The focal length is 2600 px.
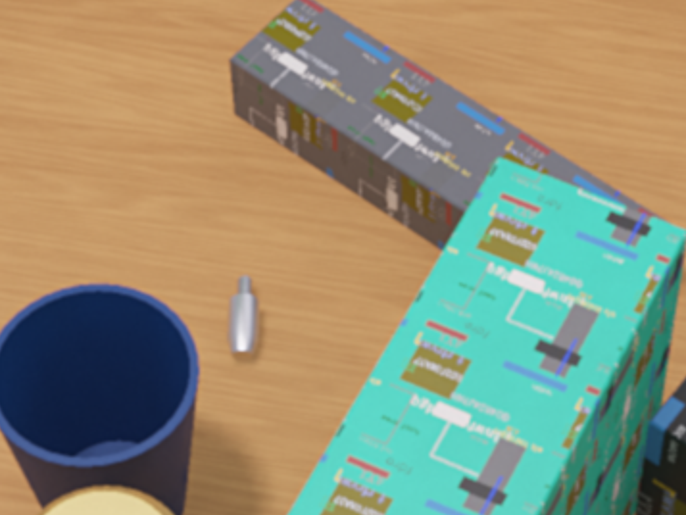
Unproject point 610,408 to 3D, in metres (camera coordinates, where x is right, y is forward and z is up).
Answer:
(0.082, 0.798, -0.046)

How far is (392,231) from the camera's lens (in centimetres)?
100.4

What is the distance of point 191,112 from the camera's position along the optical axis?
3.409 ft

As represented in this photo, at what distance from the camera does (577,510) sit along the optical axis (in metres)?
0.813

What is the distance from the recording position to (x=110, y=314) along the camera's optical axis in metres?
0.895

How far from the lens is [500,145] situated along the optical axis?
98.1 cm

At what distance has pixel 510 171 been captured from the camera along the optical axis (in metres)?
0.822

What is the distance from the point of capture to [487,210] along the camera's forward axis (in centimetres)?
81.4

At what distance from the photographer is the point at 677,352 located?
969 millimetres

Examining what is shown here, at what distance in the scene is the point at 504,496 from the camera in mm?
755
